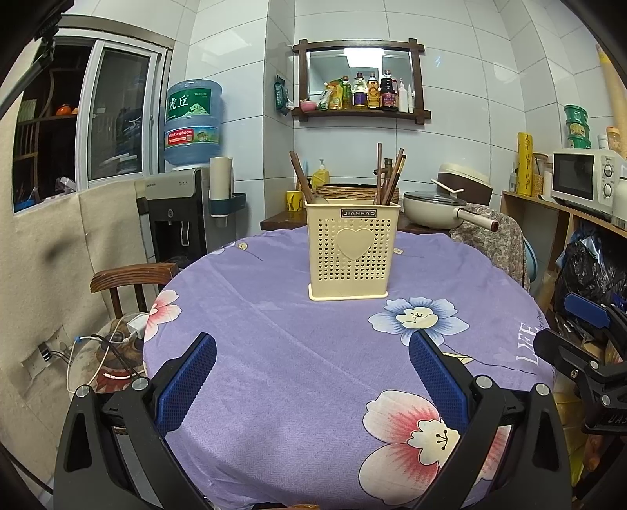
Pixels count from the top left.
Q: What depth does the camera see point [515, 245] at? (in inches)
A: 30 in
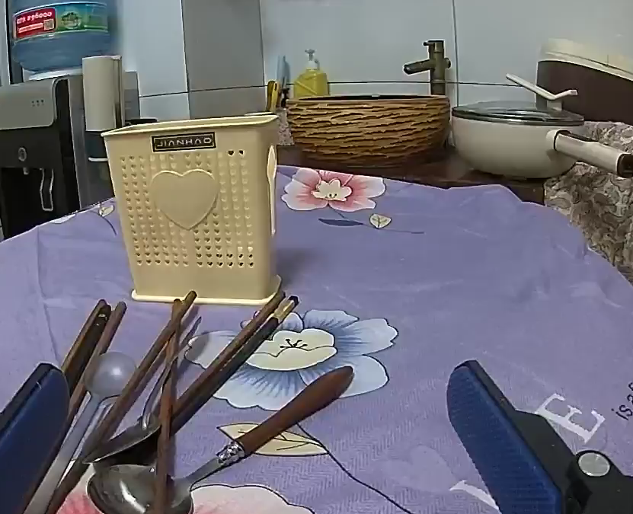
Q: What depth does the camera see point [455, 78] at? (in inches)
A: 47 in
